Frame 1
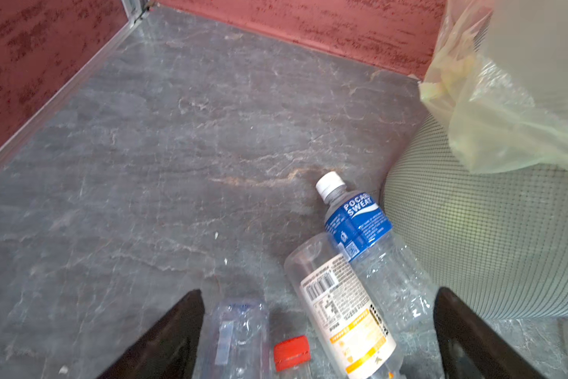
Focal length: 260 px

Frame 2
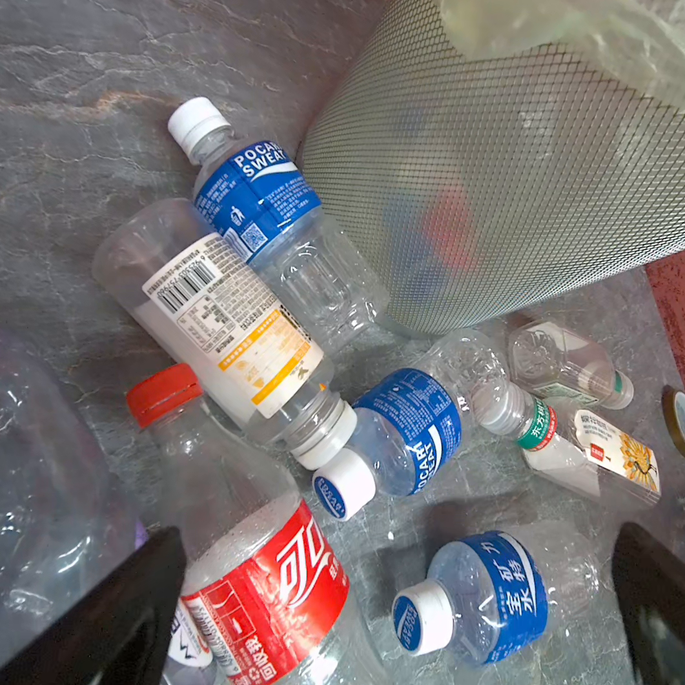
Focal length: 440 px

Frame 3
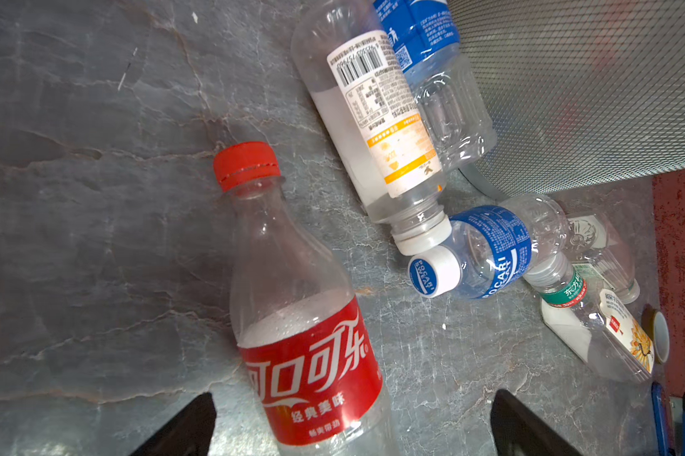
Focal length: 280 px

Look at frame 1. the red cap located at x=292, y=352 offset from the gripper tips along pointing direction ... 6 cm
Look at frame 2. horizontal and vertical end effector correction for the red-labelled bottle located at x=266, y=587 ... 5 cm left, 9 cm down
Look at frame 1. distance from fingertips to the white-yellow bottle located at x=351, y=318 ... 15 cm
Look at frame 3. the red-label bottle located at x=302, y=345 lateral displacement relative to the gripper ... 2 cm left
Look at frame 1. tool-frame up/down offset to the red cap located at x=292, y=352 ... 14 cm down
